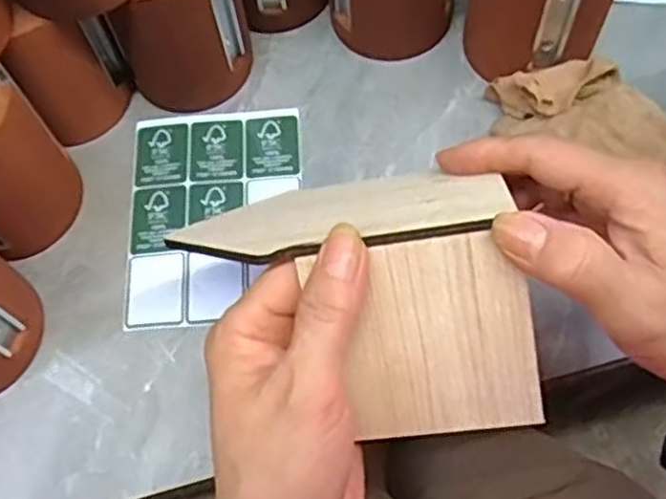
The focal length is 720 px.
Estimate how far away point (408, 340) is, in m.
0.284
